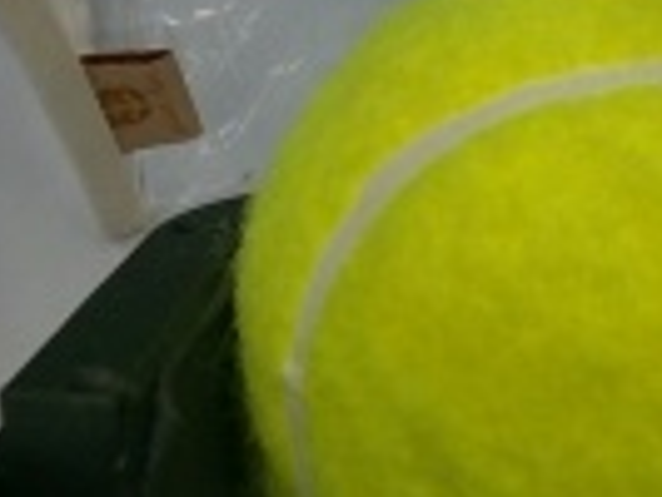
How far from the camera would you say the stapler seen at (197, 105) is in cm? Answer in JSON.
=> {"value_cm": null}
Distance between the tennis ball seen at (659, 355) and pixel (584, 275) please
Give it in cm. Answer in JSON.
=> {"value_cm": 0.7}
